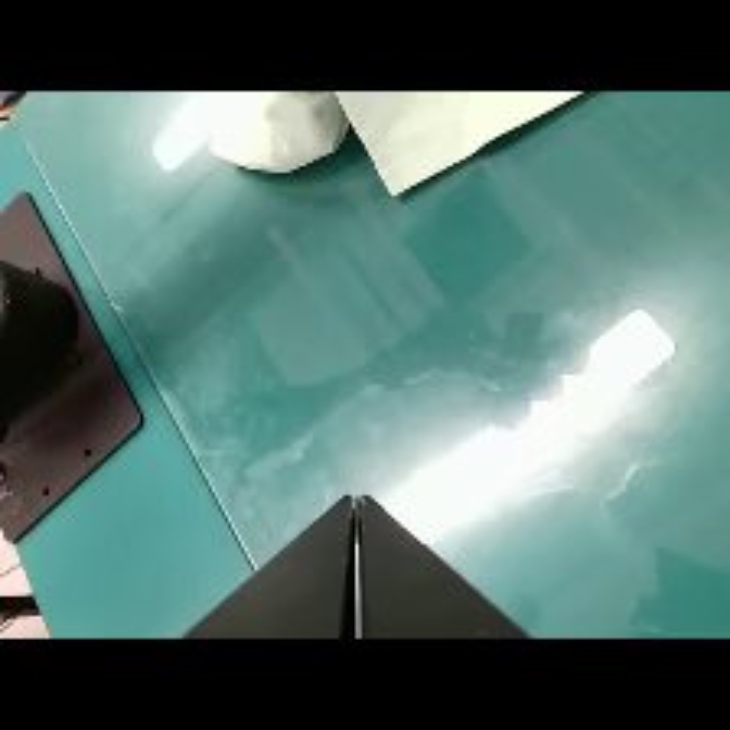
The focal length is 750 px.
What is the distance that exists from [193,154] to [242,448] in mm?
237

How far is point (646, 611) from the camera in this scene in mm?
377

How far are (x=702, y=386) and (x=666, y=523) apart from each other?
7.2cm

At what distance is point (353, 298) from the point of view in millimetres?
488

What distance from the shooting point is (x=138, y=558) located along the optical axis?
545mm

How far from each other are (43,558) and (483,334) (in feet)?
1.261

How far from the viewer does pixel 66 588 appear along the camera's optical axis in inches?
22.58

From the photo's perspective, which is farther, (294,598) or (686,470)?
(686,470)

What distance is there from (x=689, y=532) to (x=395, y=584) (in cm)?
30.6

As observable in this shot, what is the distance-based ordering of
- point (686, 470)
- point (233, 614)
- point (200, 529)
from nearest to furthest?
point (233, 614) < point (686, 470) < point (200, 529)

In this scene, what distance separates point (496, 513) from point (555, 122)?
0.232 meters

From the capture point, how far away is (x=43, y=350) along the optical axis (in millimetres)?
590

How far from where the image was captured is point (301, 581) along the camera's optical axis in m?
0.121

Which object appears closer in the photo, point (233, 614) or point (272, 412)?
point (233, 614)

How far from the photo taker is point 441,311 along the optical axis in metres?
0.457

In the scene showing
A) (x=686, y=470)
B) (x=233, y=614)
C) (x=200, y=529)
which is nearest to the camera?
(x=233, y=614)

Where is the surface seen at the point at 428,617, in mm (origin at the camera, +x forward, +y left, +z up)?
(109, -16, -31)

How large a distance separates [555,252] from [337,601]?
360 mm

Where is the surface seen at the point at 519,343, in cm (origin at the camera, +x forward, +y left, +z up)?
(43.0, -11.7, 3.6)

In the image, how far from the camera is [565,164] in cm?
43.3

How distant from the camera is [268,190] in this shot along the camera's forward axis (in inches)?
21.14

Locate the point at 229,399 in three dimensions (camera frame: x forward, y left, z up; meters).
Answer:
(0.525, 0.061, 0.004)
